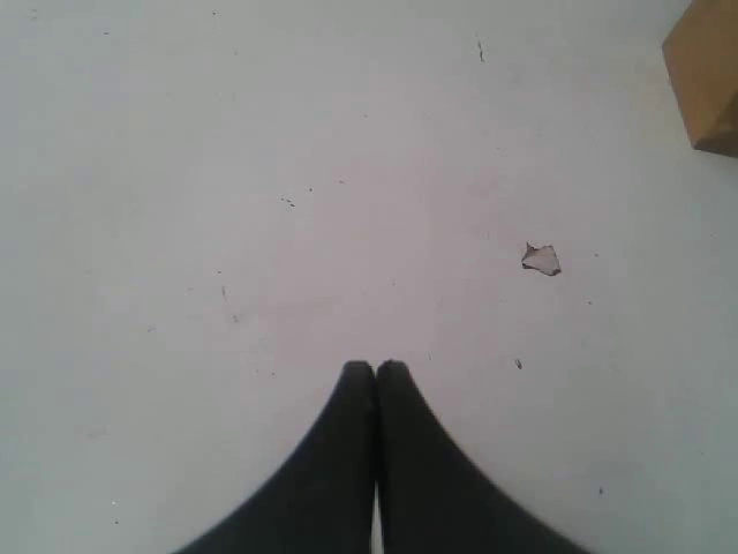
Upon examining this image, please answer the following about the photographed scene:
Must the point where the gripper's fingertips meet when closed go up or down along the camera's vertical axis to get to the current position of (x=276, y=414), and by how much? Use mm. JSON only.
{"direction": "down", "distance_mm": 27}

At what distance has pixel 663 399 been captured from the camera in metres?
0.257

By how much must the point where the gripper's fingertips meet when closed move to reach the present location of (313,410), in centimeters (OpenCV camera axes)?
(-2.4, 2.6, 11.7)

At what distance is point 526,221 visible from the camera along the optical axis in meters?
0.319

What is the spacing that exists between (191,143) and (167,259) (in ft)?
0.287

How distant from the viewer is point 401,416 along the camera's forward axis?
0.304 feet

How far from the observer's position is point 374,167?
33.4 cm

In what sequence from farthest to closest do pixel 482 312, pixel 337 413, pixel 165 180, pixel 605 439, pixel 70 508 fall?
1. pixel 165 180
2. pixel 482 312
3. pixel 605 439
4. pixel 70 508
5. pixel 337 413

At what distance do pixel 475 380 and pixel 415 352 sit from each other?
0.029m

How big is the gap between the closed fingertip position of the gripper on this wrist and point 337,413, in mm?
28

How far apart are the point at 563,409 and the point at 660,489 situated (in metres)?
0.046

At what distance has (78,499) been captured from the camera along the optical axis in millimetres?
209

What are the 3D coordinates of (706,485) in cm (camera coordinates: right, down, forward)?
(13.8, 8.7, 23.5)

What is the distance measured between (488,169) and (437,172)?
1.28 inches

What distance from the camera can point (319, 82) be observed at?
38.4 cm

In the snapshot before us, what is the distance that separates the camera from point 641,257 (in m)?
0.311

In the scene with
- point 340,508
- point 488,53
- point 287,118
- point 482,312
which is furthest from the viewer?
point 488,53

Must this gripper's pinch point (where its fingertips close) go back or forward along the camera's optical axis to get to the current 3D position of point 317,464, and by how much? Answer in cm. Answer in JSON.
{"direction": "back", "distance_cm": 4.0}

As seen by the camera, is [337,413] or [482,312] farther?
[482,312]

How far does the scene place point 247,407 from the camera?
235mm

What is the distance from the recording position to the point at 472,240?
30.5cm

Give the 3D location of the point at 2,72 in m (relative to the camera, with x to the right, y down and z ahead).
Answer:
(-0.231, -0.127, 0.359)

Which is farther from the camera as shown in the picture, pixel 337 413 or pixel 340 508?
pixel 337 413

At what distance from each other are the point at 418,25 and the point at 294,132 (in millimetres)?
170

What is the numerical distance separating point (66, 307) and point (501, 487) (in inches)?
7.92

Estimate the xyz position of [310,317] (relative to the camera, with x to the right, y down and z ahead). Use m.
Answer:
(-0.026, 0.022, 0.265)

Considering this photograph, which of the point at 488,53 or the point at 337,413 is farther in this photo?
the point at 488,53
